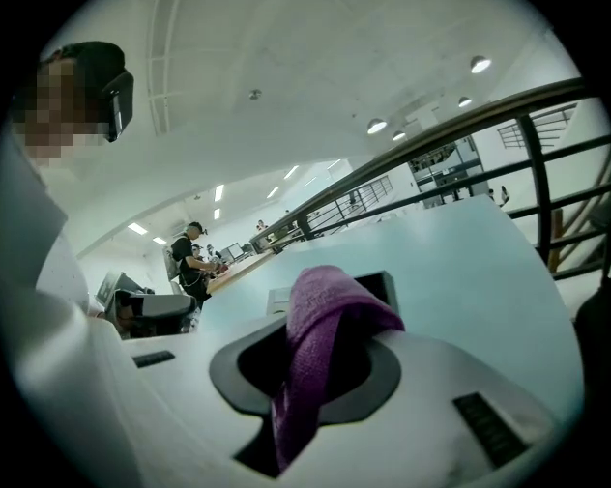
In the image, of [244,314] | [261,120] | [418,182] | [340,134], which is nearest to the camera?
[244,314]

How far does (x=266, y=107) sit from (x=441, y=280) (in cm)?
381.6

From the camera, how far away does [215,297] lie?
0.788 meters

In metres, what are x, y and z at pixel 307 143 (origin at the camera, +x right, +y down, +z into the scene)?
(0.055, -2.469, 3.156)

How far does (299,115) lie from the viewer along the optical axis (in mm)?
2796

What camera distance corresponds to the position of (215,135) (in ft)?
6.548

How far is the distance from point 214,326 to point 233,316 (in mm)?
80

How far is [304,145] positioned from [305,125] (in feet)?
1.804

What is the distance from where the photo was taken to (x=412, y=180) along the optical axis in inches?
214.56

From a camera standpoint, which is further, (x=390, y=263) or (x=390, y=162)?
(x=390, y=162)

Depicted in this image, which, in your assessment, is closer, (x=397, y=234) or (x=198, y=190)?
(x=397, y=234)

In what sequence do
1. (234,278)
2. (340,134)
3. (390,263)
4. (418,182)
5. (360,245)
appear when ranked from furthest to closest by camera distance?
(418,182) → (340,134) → (234,278) → (360,245) → (390,263)

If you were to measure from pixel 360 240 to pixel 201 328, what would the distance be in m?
0.689

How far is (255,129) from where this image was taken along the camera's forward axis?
2.376 metres

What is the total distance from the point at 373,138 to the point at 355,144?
102.6cm

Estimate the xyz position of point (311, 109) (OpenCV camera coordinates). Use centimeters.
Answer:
(14.2, -320.4, 273.1)

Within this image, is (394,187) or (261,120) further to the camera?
(394,187)

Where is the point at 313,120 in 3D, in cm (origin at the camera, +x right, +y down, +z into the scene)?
(20.3, -315.7, 304.6)

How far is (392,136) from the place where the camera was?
14.530 ft

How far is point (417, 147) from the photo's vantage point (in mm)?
415

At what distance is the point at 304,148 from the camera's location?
10.279 feet

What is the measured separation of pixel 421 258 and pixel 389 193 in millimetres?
6940

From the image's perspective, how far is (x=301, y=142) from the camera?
119.77 inches
